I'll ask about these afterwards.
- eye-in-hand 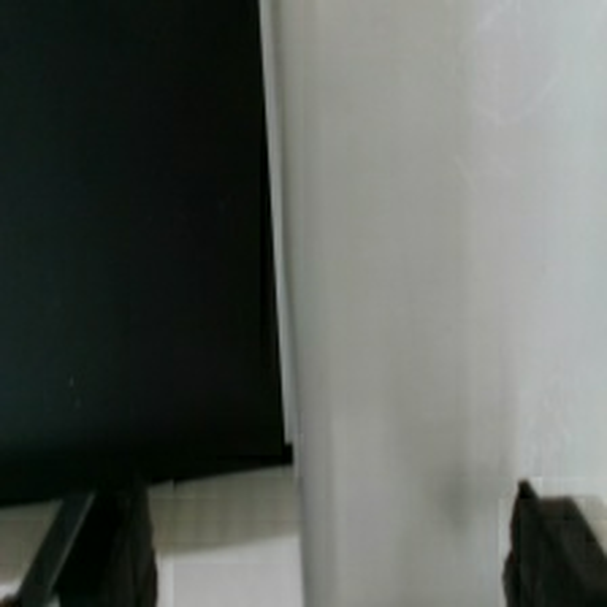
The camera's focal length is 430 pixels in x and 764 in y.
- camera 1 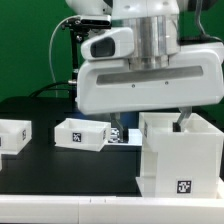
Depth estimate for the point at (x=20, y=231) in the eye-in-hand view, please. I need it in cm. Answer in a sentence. The distance from the camera to the point at (x=20, y=231) in the eye-in-hand view is 16.4 centimeters.
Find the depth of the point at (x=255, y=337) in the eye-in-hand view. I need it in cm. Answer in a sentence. The z-distance from the camera to the point at (x=255, y=337) in the eye-in-hand view is 18.1 centimeters.
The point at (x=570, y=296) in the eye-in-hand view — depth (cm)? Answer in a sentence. Along the camera's viewing axis, the point at (x=570, y=296) in the eye-in-hand view is 18.1 centimeters out.
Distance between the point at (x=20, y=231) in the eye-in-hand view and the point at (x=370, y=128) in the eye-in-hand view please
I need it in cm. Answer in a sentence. The 3D distance between the point at (x=20, y=231) in the eye-in-hand view and the point at (x=370, y=128) in the eye-in-hand view comes to 13.5 centimeters.
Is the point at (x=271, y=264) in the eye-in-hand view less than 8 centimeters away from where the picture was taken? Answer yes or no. No.
